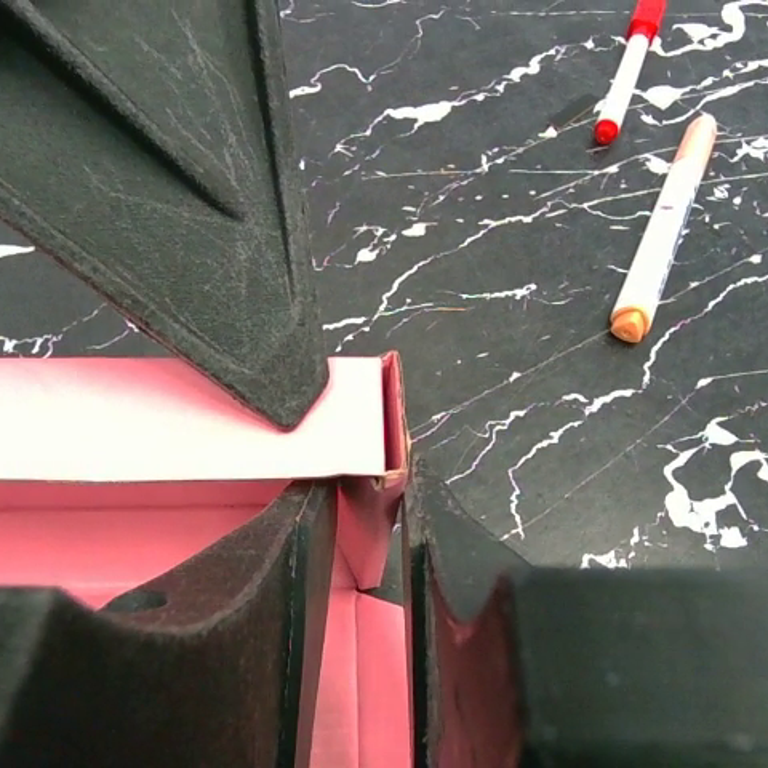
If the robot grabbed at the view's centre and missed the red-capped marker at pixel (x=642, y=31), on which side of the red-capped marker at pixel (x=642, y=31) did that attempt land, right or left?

Left

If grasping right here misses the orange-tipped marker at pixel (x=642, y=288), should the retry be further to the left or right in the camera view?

Right

